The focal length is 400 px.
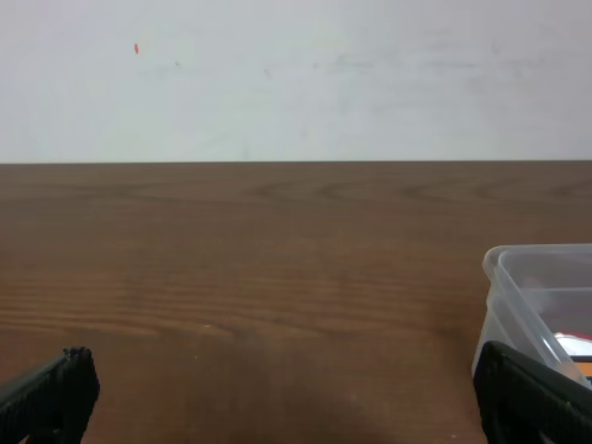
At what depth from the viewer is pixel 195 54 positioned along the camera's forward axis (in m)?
0.556

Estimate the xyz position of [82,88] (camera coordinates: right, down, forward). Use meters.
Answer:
(-0.321, -0.201, 0.583)

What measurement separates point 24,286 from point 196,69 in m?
0.362

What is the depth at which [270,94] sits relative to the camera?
583 mm

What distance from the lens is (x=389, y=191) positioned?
54.6 cm

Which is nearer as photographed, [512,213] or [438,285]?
[438,285]

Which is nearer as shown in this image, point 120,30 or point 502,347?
point 502,347

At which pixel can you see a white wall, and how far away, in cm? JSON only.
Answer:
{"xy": [274, 74], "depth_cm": 56.9}

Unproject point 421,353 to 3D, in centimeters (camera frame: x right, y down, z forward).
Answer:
(9.6, 10.1, 31.2)

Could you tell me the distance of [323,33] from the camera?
540mm

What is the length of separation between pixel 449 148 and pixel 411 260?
28.3 cm

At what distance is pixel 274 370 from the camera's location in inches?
11.64

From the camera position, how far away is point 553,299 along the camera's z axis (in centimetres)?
27.8

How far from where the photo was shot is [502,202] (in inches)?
20.42

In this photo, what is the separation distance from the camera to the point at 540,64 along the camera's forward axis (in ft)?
1.828

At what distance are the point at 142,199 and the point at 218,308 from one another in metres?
0.250

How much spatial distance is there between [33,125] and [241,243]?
436 mm

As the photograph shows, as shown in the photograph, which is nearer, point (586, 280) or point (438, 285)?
point (586, 280)
